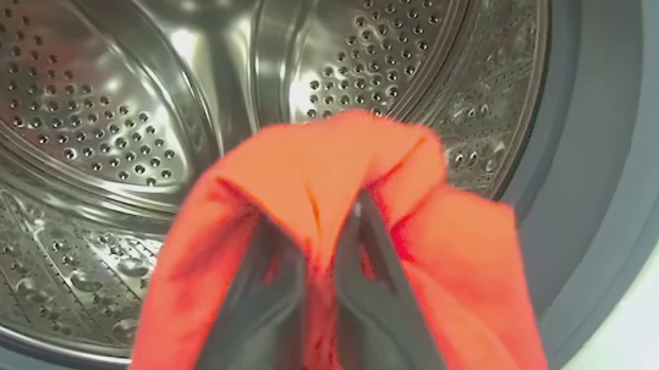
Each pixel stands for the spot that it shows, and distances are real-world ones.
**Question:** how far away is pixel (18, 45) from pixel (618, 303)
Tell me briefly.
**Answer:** Straight-line distance, pixel (618, 303) to pixel (18, 45): 478mm.

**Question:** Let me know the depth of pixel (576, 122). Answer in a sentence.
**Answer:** From the viewpoint of this photo, pixel (576, 122) is 211mm away.

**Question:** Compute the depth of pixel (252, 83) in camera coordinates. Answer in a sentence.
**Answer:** Pixel (252, 83) is at a depth of 524mm.

